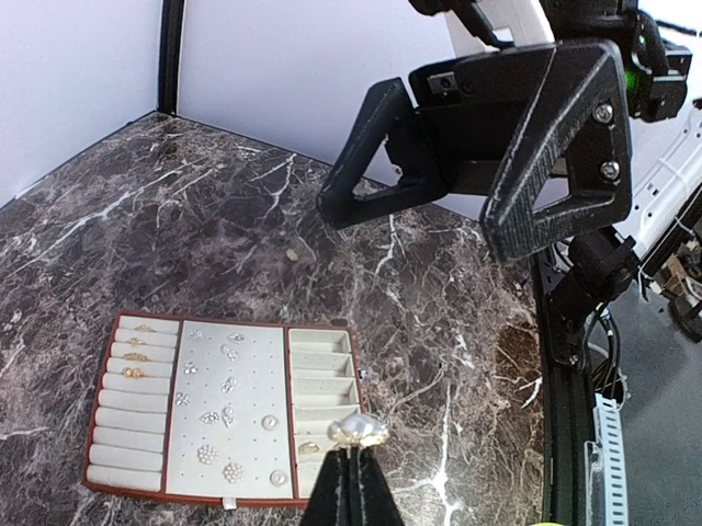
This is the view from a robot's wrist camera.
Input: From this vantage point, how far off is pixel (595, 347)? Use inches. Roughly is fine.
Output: 17
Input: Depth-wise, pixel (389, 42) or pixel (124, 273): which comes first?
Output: pixel (124, 273)
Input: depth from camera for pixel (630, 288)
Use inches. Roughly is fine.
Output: 22
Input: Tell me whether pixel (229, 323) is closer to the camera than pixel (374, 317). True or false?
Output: true
